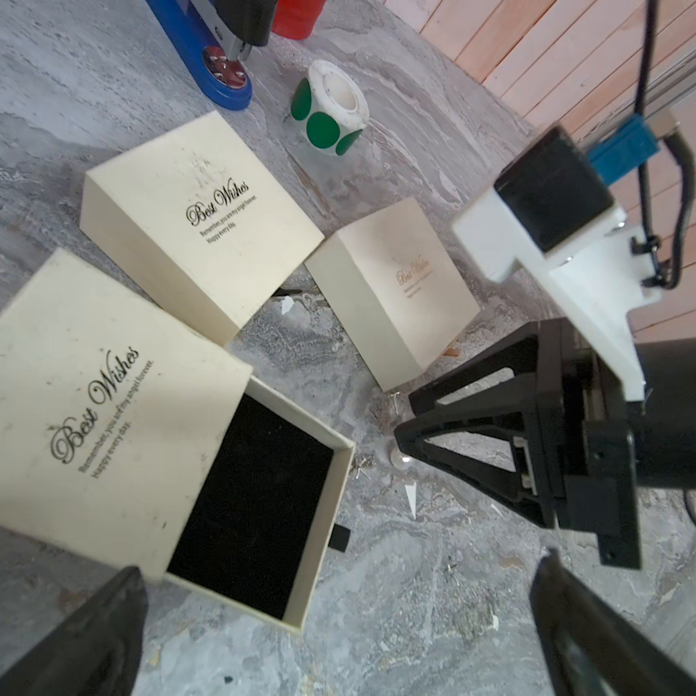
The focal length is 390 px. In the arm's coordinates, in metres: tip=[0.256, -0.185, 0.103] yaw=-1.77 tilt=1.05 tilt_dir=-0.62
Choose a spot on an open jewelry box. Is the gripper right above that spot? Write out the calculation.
Open jewelry box: at (33, 409)
Spot straight below the gripper: (234, 569)
Gap right in the image ≈ -0.073 m
Gap up in the image ≈ 0.041 m
Image right, in the arm's axes = (cos(yaw), sin(yaw)) = (cos(-1.77), sin(-1.77)) = (-0.198, -0.980)
Image up, in the arm's axes = (-sin(yaw), cos(yaw)) = (0.980, -0.198)
Move = gap right × image right + gap up × image up = -0.073 × (-0.198, -0.980) + 0.041 × (0.980, -0.198) = (0.055, 0.063) m
New position = tip + move = (0.256, -0.185) + (0.055, 0.063) = (0.311, -0.122) m
Distance to move = √(0.055² + 0.063²) = 0.084 m
Lined up (within 0.02 m)? 0.084 ≥ 0.02, so no
